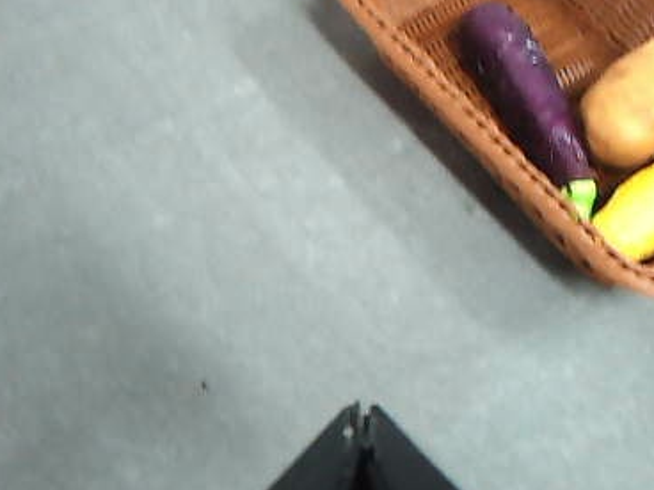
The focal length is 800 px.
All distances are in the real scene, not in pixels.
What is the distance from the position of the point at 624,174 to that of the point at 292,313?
21.8 centimetres

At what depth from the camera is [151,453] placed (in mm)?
403

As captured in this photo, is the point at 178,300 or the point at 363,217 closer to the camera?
the point at 178,300

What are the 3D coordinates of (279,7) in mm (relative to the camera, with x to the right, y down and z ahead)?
(-33, -166, 574)

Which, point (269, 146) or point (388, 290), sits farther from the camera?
point (269, 146)

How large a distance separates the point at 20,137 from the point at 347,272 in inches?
8.46

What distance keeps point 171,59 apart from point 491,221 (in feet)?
0.77

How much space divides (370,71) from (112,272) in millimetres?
219

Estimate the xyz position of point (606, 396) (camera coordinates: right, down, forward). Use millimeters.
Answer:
(153, 83, 434)

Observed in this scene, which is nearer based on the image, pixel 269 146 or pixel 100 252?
pixel 100 252

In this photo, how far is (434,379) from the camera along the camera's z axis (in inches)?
17.03

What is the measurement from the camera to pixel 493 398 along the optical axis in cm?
42.9

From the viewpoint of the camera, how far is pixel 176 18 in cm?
56.2

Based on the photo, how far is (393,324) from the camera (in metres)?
0.45

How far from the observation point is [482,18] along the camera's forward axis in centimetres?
51.8

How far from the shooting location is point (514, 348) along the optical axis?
1.460 feet

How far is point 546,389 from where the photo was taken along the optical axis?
434 millimetres
